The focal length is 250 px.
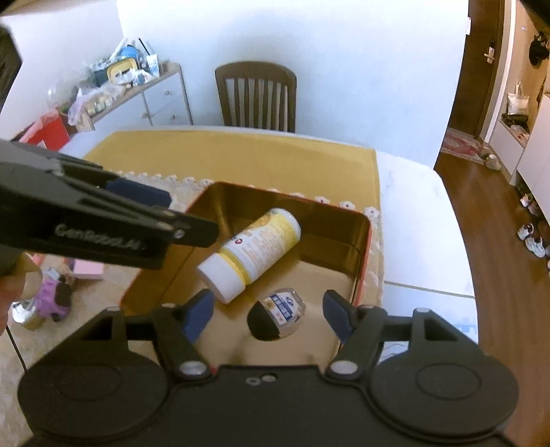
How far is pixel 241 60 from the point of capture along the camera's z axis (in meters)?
0.96

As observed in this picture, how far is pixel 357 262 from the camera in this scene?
0.26 m

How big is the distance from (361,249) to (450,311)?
13.5 centimetres

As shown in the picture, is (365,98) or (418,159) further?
(418,159)

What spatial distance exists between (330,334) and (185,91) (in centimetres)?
132.3

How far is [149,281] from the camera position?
0.734ft

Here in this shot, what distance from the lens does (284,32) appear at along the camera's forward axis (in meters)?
0.81

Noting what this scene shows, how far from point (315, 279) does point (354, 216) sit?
0.08m

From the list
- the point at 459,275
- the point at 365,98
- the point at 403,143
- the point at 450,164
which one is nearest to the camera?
the point at 459,275

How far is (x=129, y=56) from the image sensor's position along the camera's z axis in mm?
868

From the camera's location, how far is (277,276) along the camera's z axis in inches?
10.81

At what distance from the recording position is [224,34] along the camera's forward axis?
34.21 inches

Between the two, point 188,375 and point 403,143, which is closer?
point 188,375

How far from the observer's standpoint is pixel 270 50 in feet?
2.93

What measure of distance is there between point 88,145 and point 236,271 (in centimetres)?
67.6

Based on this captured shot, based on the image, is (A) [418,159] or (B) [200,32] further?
(A) [418,159]

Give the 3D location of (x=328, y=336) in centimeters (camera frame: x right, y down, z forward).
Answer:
(5.7, 9.6, 22.6)

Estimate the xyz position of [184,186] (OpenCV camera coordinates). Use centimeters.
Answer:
(-13.5, -7.7, 38.7)

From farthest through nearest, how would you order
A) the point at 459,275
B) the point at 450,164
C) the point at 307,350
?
the point at 450,164 → the point at 459,275 → the point at 307,350

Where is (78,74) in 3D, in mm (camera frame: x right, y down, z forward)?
(-829, -698, 708)

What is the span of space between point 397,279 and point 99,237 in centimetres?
28.2

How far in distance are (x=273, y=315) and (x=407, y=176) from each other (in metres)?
0.33

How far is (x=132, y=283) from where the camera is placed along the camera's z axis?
0.661ft
